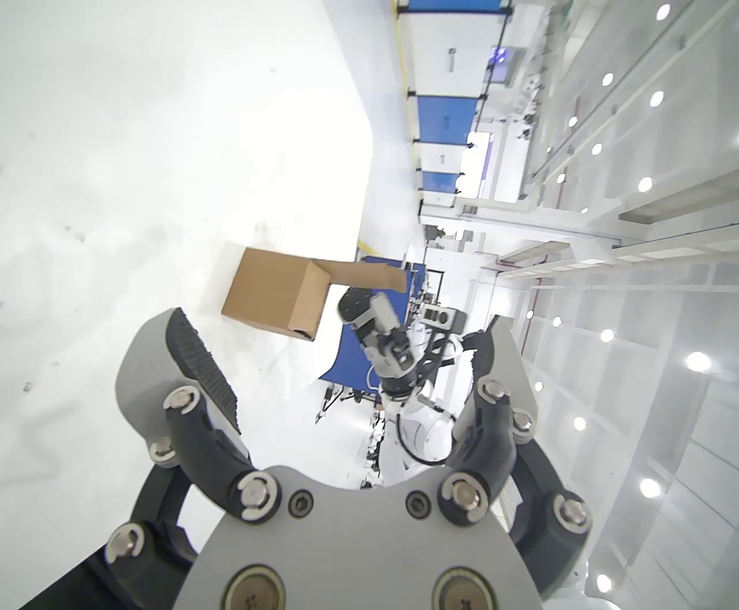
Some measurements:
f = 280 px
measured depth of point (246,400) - 36.5cm
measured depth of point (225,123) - 23.9cm
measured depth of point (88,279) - 16.2cm
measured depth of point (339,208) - 55.0cm
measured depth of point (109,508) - 19.8cm
